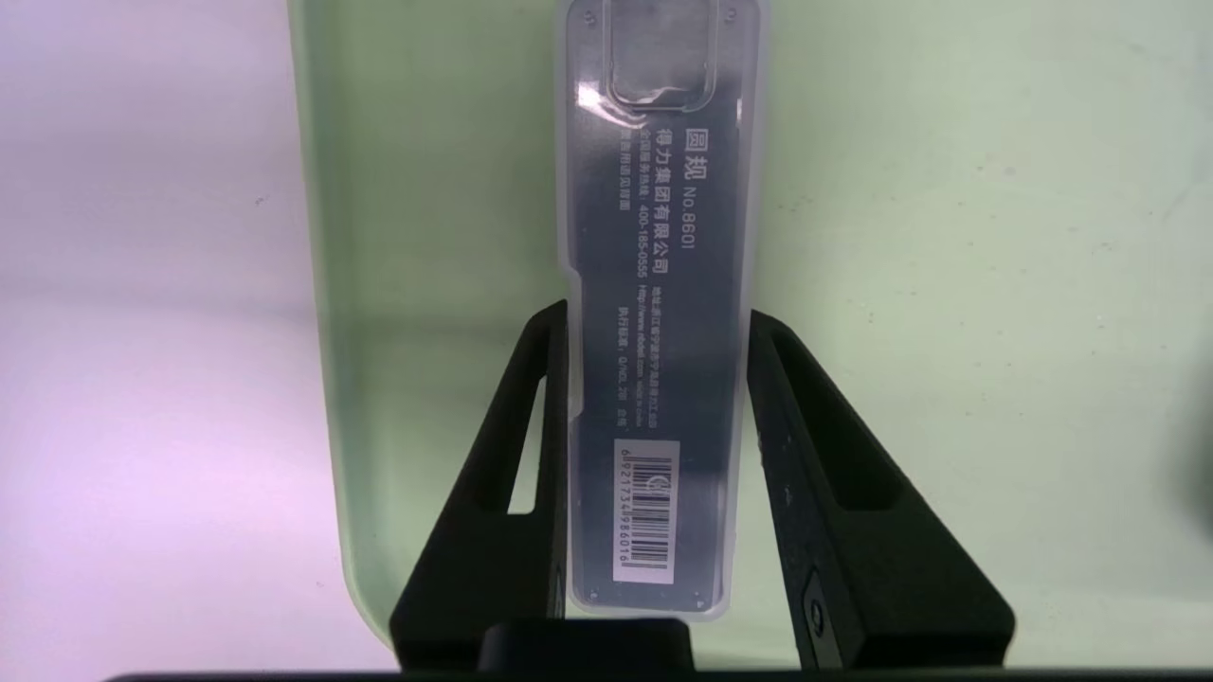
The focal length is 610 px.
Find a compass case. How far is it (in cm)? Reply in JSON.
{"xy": [660, 284], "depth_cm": 13.2}
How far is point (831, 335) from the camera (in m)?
0.13
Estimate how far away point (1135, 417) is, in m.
0.13
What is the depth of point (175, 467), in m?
0.16
